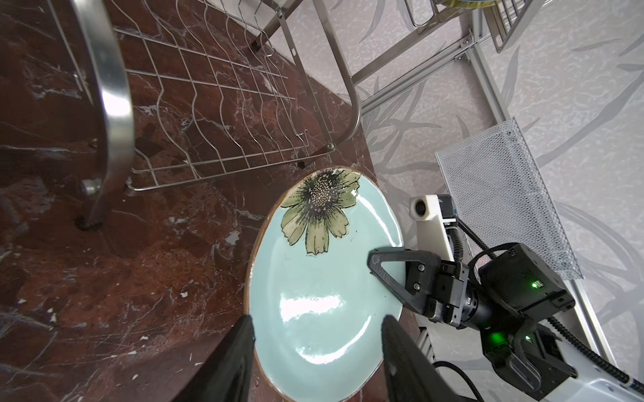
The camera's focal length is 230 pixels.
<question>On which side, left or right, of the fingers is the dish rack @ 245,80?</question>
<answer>Left</answer>
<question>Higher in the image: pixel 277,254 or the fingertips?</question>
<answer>Pixel 277,254</answer>
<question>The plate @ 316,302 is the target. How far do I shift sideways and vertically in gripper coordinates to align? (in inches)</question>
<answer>0.1 in left; 3.3 in down</answer>
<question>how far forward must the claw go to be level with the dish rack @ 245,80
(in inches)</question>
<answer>14.7 in</answer>
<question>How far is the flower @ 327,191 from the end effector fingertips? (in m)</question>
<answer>0.134 m</answer>
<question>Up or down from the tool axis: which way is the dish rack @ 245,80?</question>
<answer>Up</answer>
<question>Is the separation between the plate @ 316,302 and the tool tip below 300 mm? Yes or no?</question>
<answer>Yes</answer>
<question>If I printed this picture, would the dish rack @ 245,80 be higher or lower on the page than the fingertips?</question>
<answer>Higher</answer>
